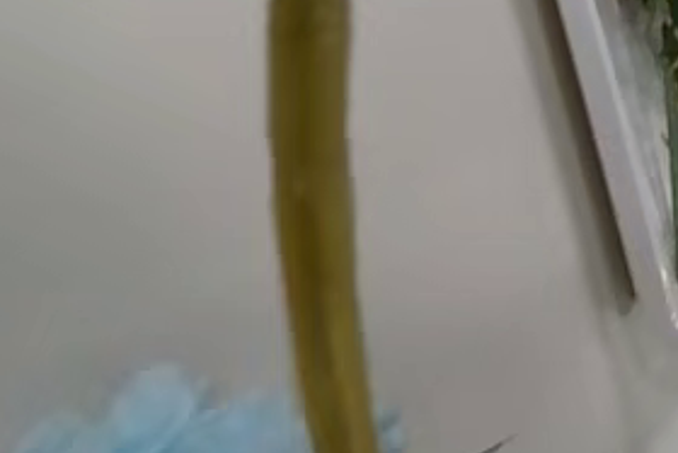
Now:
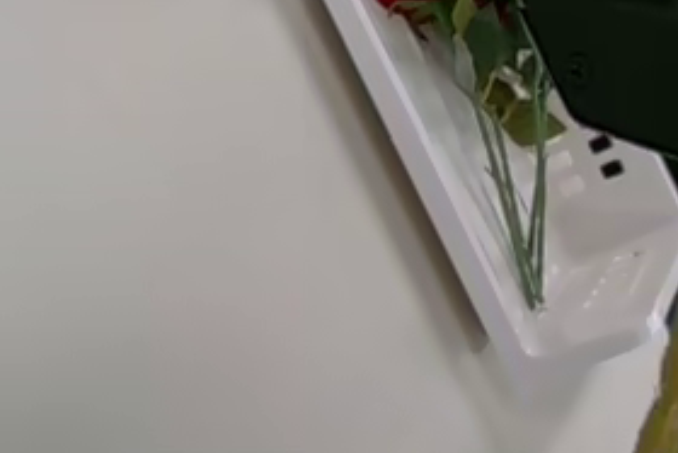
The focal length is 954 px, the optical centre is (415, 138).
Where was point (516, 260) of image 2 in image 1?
[674, 231]
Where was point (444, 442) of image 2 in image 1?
[582, 394]
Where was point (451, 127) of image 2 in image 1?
[634, 88]
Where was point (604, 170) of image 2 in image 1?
out of view
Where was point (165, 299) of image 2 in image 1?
[367, 205]
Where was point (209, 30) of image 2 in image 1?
out of view
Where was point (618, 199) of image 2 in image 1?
out of view
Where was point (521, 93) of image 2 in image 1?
out of view
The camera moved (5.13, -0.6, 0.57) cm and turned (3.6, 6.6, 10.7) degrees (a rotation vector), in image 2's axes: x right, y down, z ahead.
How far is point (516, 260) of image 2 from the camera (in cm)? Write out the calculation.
In image 1: (674, 231)
Lens distortion: small
Without the rotation = (674, 231) rotated by (-3.6, -6.6, -10.7) degrees = (579, 250)
Disparity in x = 579 - 516 = 63 px
Pixels from centre = 579 - 415 = 164 px
Depth = (focal length · move right - pixels from centre · move ahead) / disparity = (954 · 5.13 - 164 · 0.57) / 63 = (4894.02 - 93.48) / 63 = 4800.54 / 63 = 76.2 cm
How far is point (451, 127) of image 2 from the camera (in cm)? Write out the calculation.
In image 1: (634, 88)
Lens distortion: small
Without the rotation = (634, 88) rotated by (-3.6, -6.6, -10.7) degrees = (514, 119)
Disparity in x = 514 - 451 = 63 px
Pixels from centre = 514 - 415 = 99 px
Depth = (focal length · move right - pixels from centre · move ahead) / disparity = (954 · 5.13 - 99 · 0.57) / 63 = (4894.02 - 56.43) / 63 = 4837.59 / 63 = 76.8 cm
